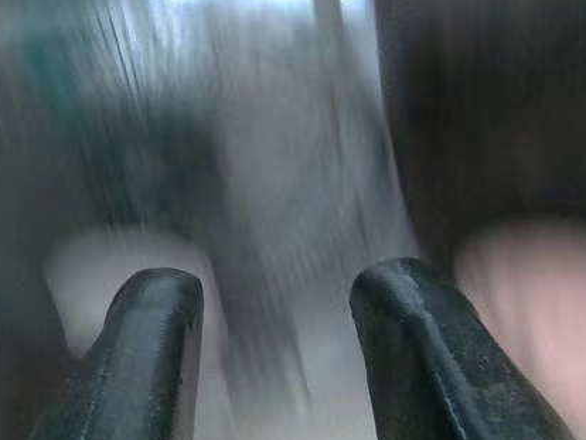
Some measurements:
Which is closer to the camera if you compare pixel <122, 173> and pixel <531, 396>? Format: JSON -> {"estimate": "pixel <531, 396>"}
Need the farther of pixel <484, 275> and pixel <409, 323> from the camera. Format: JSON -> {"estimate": "pixel <484, 275>"}
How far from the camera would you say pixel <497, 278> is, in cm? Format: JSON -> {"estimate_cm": 41.2}
